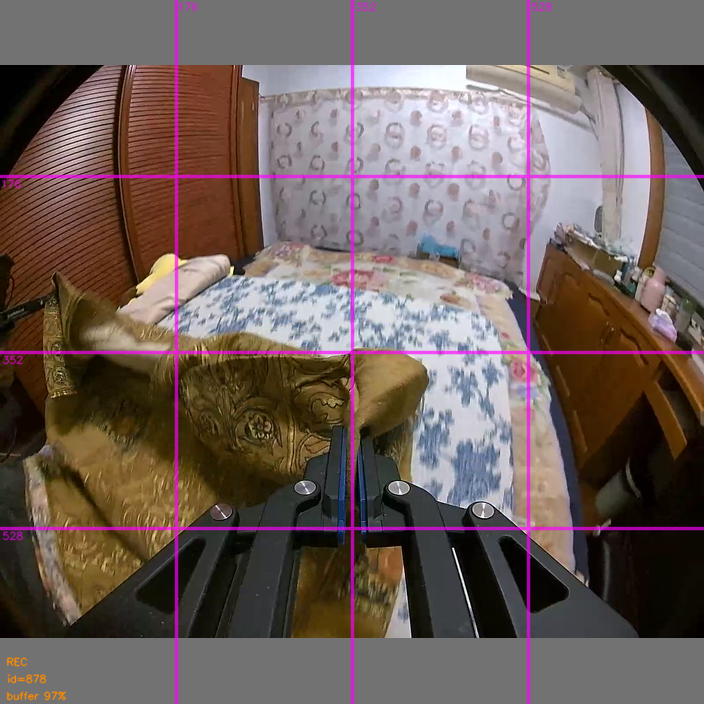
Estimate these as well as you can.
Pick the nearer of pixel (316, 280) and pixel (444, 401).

pixel (444, 401)

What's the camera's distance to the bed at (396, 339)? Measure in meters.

approximately 0.349 meters

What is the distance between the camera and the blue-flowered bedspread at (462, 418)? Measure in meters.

approximately 0.241 meters

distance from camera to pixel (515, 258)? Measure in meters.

approximately 1.691 meters

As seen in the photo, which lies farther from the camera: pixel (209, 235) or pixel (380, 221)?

pixel (380, 221)

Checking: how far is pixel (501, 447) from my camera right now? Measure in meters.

approximately 0.211 meters

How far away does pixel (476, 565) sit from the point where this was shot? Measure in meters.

approximately 0.051 meters

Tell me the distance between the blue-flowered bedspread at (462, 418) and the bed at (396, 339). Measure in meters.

approximately 0.145 meters

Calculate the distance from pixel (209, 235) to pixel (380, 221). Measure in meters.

approximately 1.336 meters

